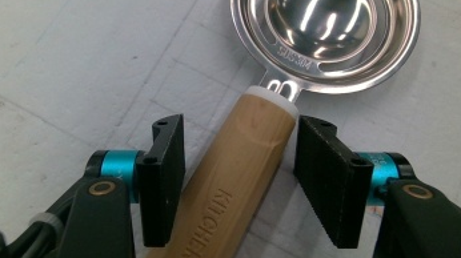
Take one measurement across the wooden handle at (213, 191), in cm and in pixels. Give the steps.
True size ~ 2.3 cm
Endpoints: (191, 179), (254, 214)
Apparent size = sqrt((254 - 191)**2 + (214 - 179)**2) = 72 px
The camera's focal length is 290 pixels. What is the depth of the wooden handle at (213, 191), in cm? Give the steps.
Depth = focal length * true size / apparent size = 290 * 2.3 / 72 = 9.3 cm
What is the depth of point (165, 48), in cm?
12.2
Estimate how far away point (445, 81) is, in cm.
11.9
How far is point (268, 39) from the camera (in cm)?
11.6
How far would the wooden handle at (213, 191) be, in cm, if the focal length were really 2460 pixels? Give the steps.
Depth = focal length * true size / apparent size = 2460 * 2.3 / 72 = 78.6 cm
